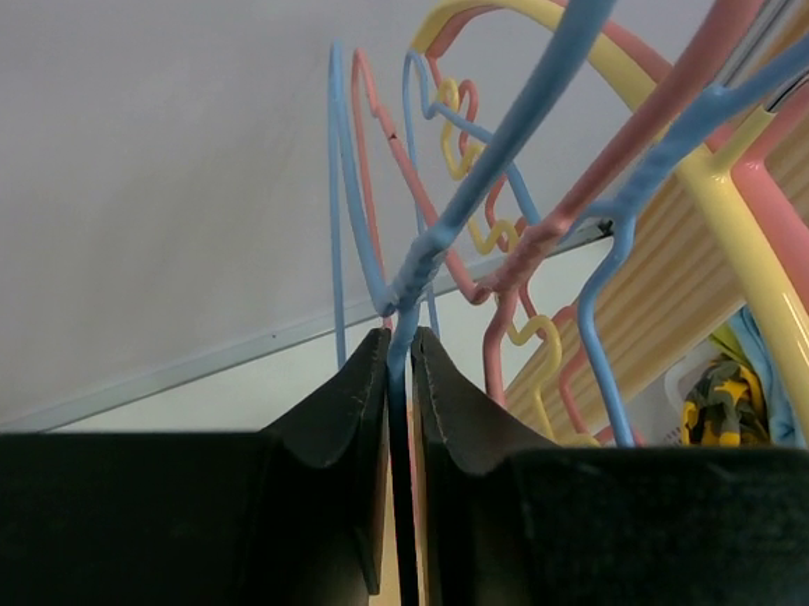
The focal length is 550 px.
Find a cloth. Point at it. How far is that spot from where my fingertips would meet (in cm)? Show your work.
Where the fingertips would meet: at (400, 342), depth ≈ 14.9 cm
Cloth: at (723, 411), depth ≈ 48.8 cm
Forward = object depth - fingertip depth = 48.8 - 14.9 = 33.9 cm
Right of the fingertips ≈ 29.3 cm
Down from the fingertips ≈ 10.7 cm
Straight-line distance = sqrt(forward^2 + right^2 + down^2) = sqrt(33.9^2 + 29.3^2 + 10.7^2) = 46.1 cm
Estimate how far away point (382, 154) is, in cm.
50.8
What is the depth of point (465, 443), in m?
0.07
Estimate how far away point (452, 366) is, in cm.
11.1
